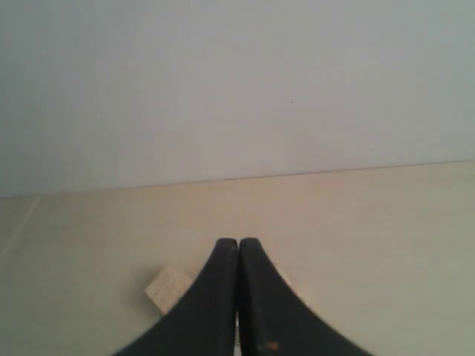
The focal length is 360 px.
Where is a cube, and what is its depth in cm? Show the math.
Location: (168, 288)
Endpoints: (154, 303), (181, 271)
Size in the image = √((181 - 154)² + (303 - 271)²) = 42 px
Physical size ≈ 6.6 cm
Distance = focal length × physical size / size in the image = 360 × 6.6 / 42 = 56.6 cm
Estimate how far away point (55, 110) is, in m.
0.70
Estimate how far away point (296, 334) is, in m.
0.07
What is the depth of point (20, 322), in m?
0.72
